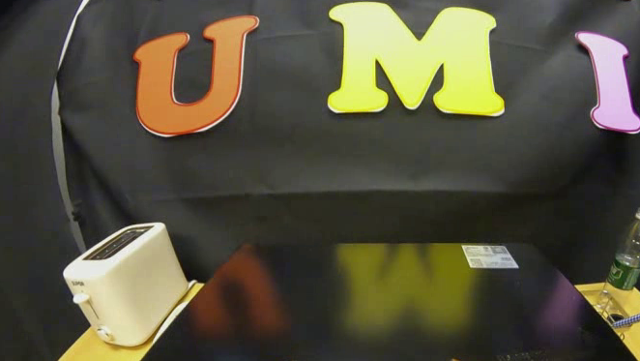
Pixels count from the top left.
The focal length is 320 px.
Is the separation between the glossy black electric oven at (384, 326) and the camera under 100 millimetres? No
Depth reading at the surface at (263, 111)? 569 millimetres.
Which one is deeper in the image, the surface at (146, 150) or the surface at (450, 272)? The surface at (146, 150), by depth.
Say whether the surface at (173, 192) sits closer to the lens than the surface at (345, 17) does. No
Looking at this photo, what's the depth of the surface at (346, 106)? 542 millimetres from the camera.
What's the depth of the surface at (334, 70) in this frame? 541 millimetres or so.
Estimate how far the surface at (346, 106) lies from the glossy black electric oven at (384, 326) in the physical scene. Estimated: 455 millimetres.
